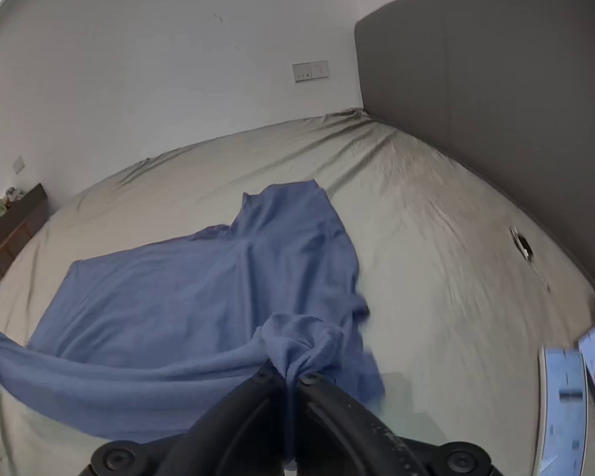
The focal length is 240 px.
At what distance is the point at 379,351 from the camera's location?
0.717 ft

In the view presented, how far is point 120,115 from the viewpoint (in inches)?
40.11

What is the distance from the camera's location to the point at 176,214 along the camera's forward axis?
0.54 meters

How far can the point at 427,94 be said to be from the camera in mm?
564

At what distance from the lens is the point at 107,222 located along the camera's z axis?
24.33 inches

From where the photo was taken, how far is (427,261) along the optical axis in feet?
0.99

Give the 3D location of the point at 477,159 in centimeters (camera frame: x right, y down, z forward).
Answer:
(42.5, -19.6, 45.1)

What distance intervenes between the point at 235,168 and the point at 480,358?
2.418 ft

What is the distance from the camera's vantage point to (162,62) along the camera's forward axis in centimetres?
90.9

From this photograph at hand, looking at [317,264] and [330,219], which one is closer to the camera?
[317,264]

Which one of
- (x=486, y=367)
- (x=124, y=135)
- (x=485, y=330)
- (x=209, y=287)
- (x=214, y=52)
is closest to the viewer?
(x=486, y=367)

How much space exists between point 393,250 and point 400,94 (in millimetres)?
695

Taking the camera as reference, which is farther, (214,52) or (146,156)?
(146,156)

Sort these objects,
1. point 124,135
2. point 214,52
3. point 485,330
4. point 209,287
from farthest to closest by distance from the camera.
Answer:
1. point 124,135
2. point 214,52
3. point 209,287
4. point 485,330

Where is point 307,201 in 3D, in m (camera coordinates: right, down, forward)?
(0.019, -0.068, 0.440)

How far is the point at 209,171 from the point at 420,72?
0.73 meters

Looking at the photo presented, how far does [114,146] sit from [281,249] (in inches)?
56.96

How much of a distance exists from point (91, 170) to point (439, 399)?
1.87 m

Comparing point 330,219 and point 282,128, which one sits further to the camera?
point 282,128

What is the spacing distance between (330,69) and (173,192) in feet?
3.25

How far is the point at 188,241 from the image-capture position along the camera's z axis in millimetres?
405

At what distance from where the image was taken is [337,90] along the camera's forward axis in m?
1.12

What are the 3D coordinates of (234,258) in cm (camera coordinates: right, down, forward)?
(-9.0, 2.9, 33.5)
